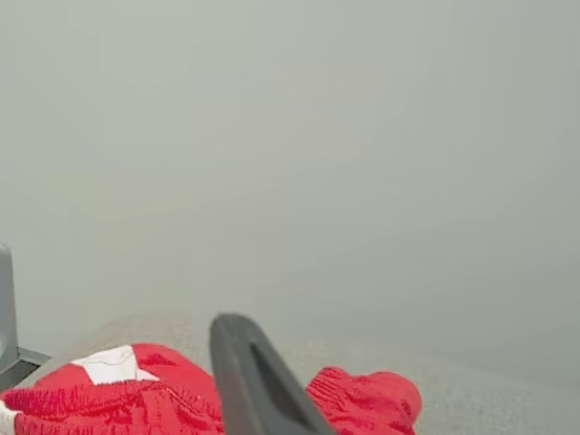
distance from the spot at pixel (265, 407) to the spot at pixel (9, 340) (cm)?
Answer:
roughly 101.3 centimeters
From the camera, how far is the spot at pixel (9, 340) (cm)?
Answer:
roughly 99.3 centimeters
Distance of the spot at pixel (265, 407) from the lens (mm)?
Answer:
roughly 84 millimeters
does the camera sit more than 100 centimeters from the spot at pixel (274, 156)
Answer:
no
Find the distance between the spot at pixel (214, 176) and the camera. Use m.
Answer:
roughly 0.823 meters
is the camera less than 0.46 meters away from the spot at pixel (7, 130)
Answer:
no
